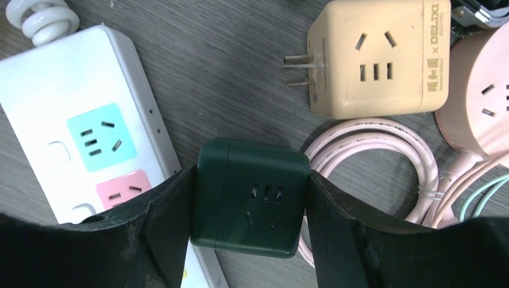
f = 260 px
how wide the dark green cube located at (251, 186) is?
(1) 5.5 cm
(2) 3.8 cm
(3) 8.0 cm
1
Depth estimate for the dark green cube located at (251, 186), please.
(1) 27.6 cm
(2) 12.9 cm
2
